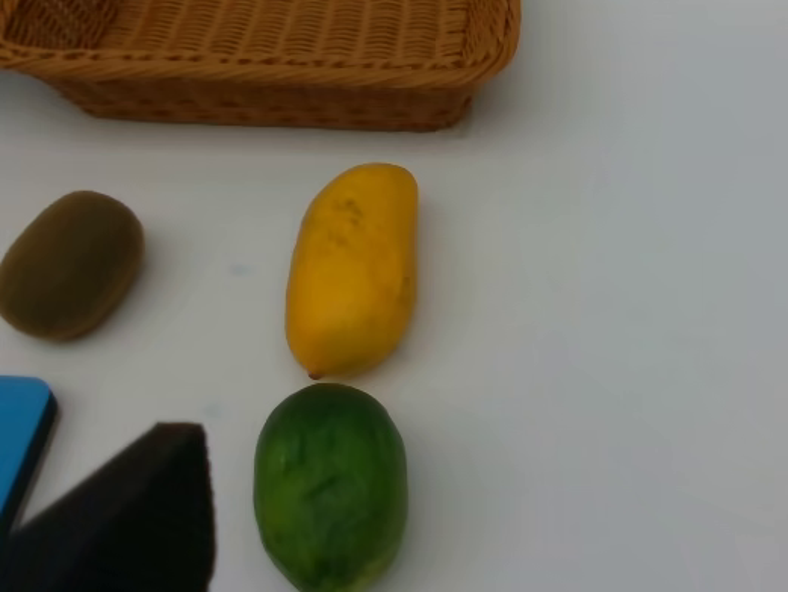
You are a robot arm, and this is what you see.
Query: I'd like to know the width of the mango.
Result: 6 centimeters
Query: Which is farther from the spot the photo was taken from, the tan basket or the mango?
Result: the tan basket
